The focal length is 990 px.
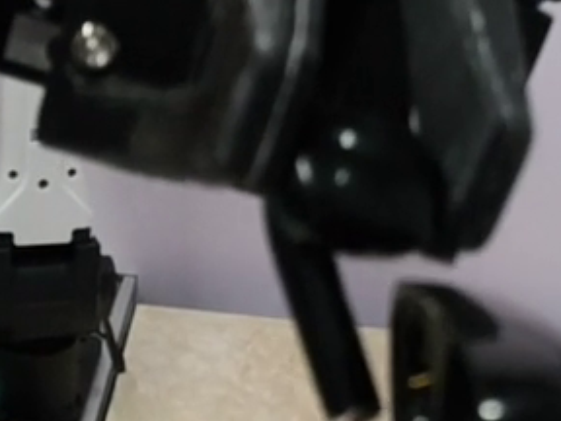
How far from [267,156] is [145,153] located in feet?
0.092

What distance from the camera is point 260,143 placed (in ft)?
0.293

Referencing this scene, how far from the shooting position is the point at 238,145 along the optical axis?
0.293 ft

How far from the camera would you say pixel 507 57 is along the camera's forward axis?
0.100 metres

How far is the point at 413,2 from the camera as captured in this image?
0.390ft

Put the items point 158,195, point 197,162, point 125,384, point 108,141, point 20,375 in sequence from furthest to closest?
point 158,195 > point 125,384 > point 20,375 > point 108,141 > point 197,162

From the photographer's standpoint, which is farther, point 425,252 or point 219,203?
point 219,203

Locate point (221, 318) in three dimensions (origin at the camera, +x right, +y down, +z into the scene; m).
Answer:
(-0.049, 0.089, 0.822)

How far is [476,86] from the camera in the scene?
0.315 feet

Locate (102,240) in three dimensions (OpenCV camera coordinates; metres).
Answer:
(-0.155, 0.027, 0.859)

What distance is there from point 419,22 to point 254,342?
0.694 metres

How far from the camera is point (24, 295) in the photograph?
576 millimetres

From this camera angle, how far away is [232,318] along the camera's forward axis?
82.3cm

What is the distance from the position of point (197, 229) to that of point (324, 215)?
30.14 inches

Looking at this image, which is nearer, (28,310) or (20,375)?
(28,310)

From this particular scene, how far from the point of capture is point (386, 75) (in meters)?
0.144

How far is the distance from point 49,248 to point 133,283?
0.281 meters

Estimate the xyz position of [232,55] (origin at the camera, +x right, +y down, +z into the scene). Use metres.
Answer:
(-0.004, -0.014, 0.092)

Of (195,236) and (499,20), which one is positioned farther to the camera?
(195,236)

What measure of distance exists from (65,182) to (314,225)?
0.490 metres

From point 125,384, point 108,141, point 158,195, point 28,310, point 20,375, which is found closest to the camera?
point 108,141

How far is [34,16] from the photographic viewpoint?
0.542 feet
